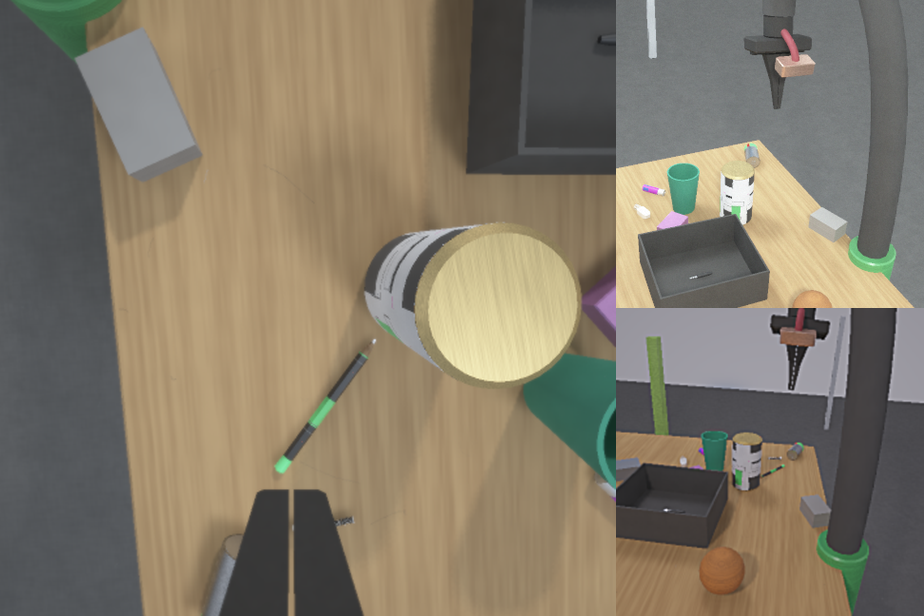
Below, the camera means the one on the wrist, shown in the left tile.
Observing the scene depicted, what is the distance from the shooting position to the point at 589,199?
332 millimetres

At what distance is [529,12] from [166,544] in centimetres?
35.9

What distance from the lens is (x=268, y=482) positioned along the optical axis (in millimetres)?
338

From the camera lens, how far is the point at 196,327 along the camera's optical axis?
0.324 metres

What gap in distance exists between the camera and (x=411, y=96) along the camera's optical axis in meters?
0.318

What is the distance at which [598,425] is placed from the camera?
9.89 inches

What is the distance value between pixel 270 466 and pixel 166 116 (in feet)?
0.712

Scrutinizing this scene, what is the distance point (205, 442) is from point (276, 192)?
0.532ft

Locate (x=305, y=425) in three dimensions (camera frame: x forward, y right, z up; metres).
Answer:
(0.331, -0.002, -0.074)

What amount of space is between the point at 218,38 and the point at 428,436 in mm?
273

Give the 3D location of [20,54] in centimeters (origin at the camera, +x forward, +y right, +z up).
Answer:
(108.3, -60.5, 53.3)

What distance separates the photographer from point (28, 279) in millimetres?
1134

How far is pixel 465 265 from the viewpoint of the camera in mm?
207

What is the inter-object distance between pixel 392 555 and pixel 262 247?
0.709 feet

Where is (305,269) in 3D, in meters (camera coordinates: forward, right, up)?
(0.325, -0.002, 0.023)

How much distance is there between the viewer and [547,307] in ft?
0.692

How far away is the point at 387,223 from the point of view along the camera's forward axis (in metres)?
0.325
